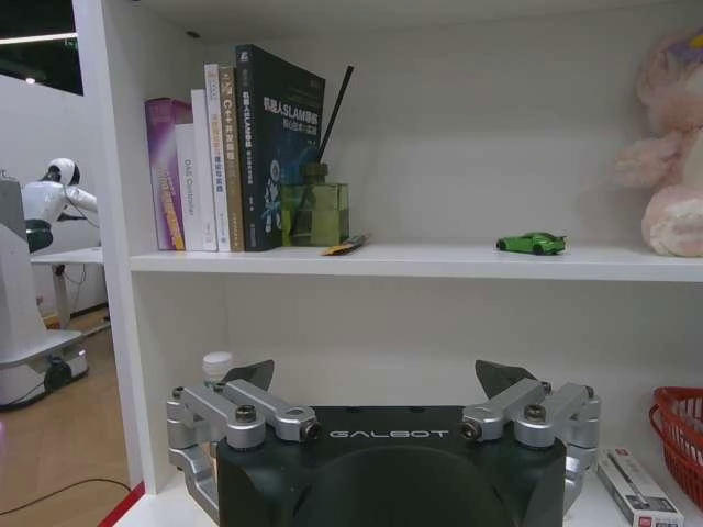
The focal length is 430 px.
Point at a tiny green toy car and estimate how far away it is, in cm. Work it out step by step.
Pixel: (529, 243)
Edges: (495, 243), (566, 243)
Span in pixels = 566 − 495 = 71 px
Physical span ≈ 8.0 cm
Distance from the camera = focal length × physical span / span in pixels = 430 × 8.0 / 71 = 48.5 cm
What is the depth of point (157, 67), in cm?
60.3
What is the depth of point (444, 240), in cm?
68.0
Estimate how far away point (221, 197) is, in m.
0.569
